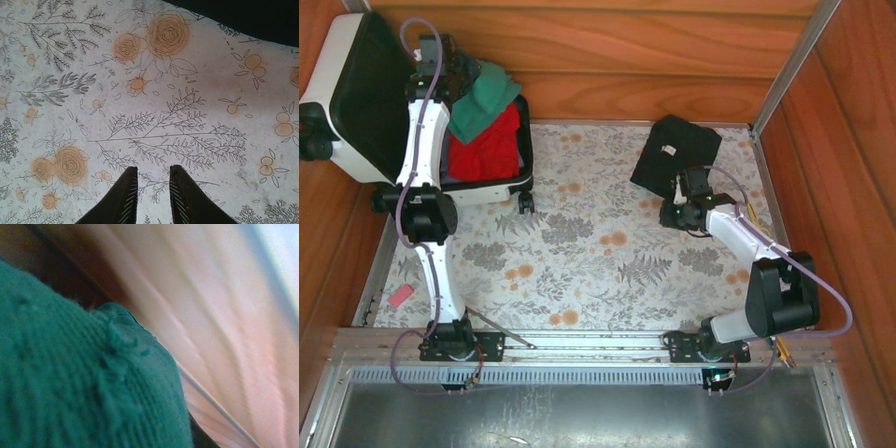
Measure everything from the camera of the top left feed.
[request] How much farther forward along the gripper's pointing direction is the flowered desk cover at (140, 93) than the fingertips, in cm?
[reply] 9.5 centimeters.
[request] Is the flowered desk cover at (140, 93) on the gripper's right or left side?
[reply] Left.
